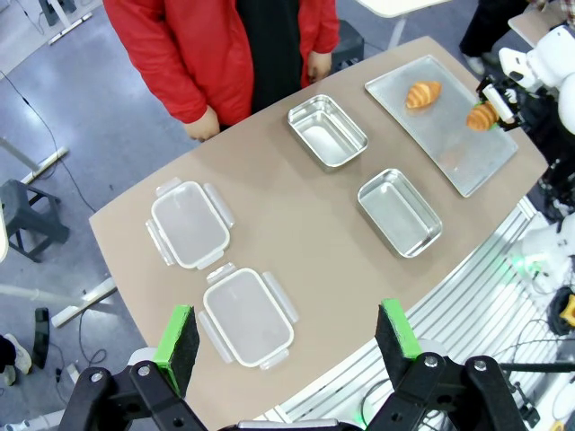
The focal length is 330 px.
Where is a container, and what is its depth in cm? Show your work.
Location: (324, 129)
Edge pixels: (301, 104), (351, 159)
Span in the image = √((351 − 301)² + (159 − 104)²) = 74 px
Physical span ≈ 18.1 cm
Distance from the camera = focal length × physical span / span in the image = 330 × 18.1 / 74 = 80.7 cm
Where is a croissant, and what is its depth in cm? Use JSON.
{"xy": [424, 92], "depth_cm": 78.5}
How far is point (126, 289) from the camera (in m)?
0.66
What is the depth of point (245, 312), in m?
0.65
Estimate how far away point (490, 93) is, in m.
0.53
